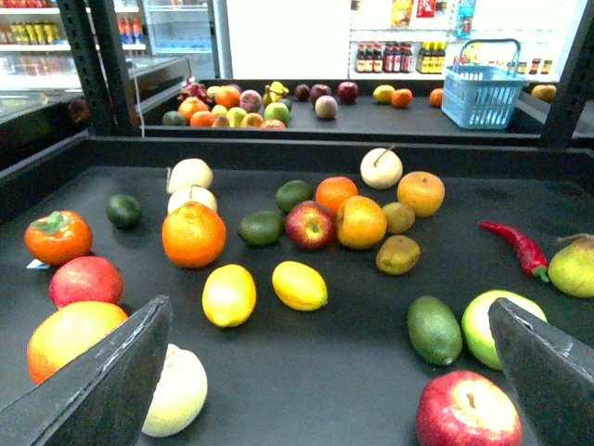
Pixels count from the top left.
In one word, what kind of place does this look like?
Supermarket
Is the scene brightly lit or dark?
Brightly lit
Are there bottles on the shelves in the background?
Yes, there are.
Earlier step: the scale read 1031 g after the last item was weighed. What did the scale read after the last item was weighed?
The scale read 1031 g.
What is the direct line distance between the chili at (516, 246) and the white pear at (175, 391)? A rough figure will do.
About 58 centimeters
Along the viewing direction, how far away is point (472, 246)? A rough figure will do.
About 65 centimeters
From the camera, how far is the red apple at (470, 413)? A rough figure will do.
About 30 centimeters
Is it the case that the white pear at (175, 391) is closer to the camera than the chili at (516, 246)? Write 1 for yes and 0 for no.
1
